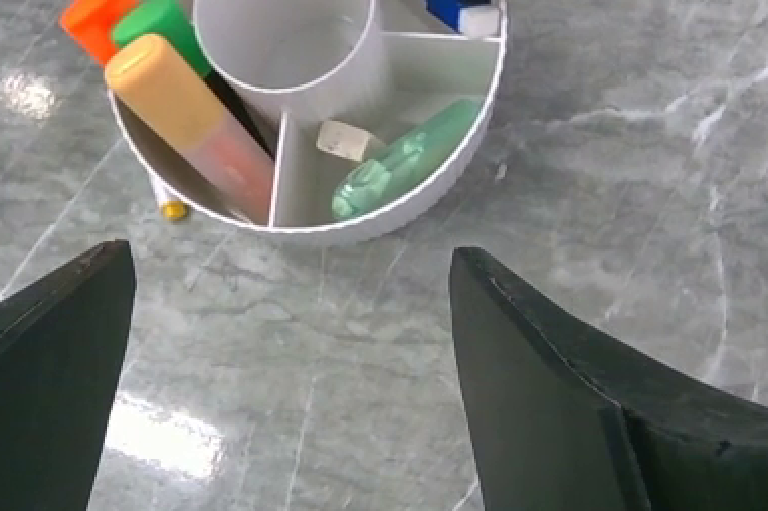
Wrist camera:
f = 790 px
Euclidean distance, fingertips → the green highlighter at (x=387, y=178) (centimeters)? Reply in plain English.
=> My estimate: 14.1 cm.
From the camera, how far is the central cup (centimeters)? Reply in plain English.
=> Close to 32.1 cm.
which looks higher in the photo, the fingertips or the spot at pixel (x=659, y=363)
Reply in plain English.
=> In the photo, the fingertips appear higher than the spot at pixel (x=659, y=363).
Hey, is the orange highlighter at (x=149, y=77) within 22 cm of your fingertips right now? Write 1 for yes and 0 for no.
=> 1
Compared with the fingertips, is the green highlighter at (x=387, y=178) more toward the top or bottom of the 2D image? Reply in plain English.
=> The green highlighter at (x=387, y=178) is closer to the top edge than the fingertips.
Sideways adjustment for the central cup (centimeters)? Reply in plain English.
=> About 0.8 cm to the left.
